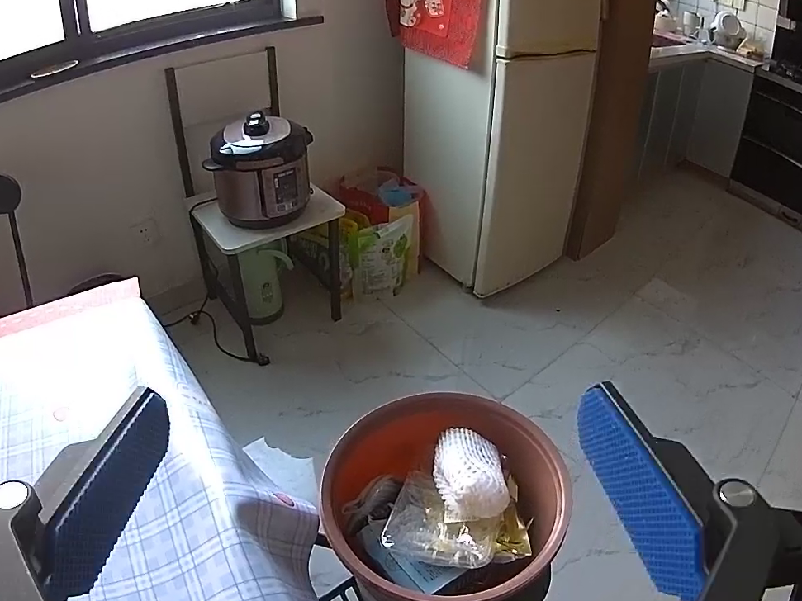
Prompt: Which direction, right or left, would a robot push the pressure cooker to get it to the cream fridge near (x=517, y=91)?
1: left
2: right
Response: 2: right

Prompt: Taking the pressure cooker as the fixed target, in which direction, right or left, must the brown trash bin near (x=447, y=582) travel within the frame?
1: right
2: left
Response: 2: left

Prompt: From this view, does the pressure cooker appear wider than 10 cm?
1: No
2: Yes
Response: 2: Yes

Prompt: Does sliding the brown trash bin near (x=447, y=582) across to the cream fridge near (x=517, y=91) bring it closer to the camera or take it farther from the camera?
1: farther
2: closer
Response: 1: farther

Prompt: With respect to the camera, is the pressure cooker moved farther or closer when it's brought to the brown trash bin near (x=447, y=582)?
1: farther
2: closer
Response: 2: closer

